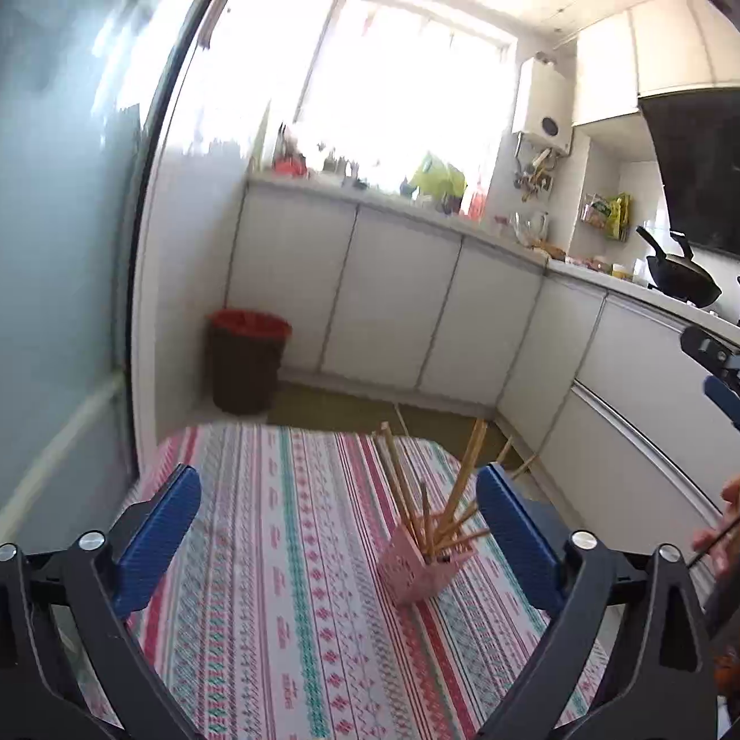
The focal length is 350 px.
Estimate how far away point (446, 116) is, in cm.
148.0
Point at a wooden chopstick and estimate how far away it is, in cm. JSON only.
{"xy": [411, 512], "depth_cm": 36.5}
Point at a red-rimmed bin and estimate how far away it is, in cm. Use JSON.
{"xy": [247, 340], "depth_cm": 99.1}
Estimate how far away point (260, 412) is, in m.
1.15
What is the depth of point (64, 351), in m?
0.23
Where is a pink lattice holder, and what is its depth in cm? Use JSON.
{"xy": [411, 579], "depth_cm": 33.1}
